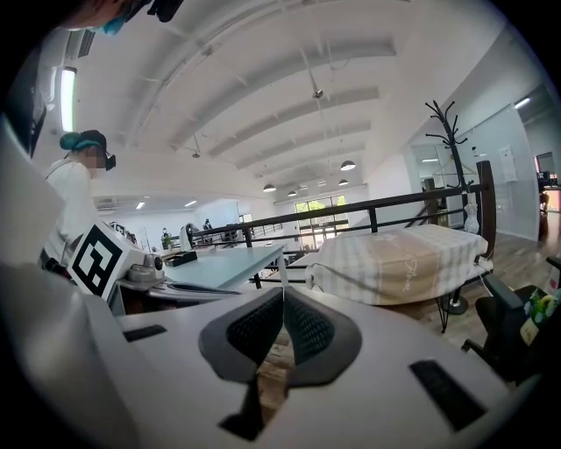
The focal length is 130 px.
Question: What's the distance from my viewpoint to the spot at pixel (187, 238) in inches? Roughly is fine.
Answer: 53 inches.

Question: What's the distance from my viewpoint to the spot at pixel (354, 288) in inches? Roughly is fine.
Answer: 22 inches.

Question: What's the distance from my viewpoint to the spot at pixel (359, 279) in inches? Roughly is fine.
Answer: 22 inches.

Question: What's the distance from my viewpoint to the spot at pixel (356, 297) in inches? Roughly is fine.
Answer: 23 inches.

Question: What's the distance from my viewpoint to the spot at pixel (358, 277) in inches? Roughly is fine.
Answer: 22 inches.

